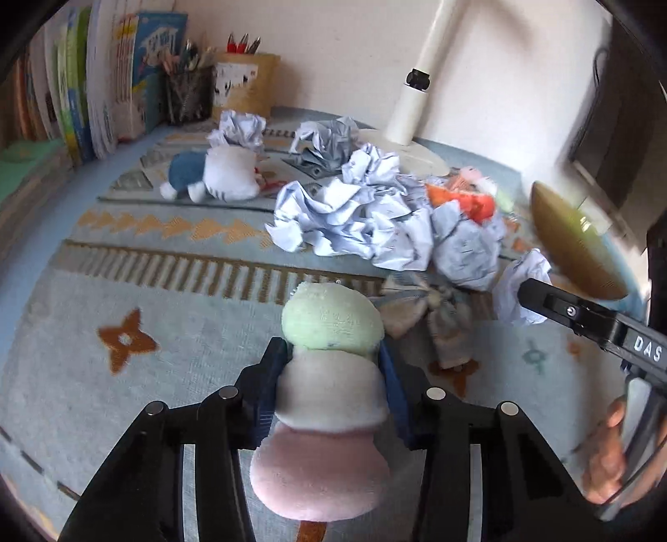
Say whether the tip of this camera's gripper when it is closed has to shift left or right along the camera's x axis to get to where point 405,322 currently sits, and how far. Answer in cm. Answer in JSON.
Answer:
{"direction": "right", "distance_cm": 4.3}

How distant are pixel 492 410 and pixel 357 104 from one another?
0.461m

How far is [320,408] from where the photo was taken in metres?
0.083

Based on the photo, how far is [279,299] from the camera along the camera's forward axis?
148 millimetres

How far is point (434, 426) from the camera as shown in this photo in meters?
0.064

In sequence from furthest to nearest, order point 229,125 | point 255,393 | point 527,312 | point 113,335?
point 229,125 → point 527,312 → point 113,335 → point 255,393

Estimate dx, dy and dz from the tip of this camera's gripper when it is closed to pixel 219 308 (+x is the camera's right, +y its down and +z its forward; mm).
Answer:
(-62, -18, 4)

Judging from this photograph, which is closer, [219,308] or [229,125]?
[219,308]

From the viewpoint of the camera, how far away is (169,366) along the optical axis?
106 mm

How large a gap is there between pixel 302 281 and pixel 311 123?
180 mm

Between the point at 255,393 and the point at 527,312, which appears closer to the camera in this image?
the point at 255,393

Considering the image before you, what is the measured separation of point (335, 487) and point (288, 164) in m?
0.281

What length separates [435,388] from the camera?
7.7cm

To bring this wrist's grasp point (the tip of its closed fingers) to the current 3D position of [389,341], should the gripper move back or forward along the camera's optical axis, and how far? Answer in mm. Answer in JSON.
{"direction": "back", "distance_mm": 19}

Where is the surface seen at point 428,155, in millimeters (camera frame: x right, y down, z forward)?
(157, -197, 356)

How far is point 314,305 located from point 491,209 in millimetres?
167

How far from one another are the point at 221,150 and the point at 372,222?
0.135m

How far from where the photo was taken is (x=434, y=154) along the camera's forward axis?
14.39 inches

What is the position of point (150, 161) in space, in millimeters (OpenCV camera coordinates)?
(-209, -135, 219)

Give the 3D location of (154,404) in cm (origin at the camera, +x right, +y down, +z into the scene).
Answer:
(-5.9, 4.2, 6.3)

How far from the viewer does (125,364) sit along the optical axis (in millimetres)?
97

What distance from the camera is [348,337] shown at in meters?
0.108

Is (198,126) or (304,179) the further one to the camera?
(198,126)

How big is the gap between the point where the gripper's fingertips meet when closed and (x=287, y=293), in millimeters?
42

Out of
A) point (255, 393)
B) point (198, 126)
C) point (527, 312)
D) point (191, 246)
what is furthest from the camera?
point (198, 126)

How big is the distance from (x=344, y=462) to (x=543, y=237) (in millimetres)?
398

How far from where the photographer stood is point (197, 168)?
0.544 ft
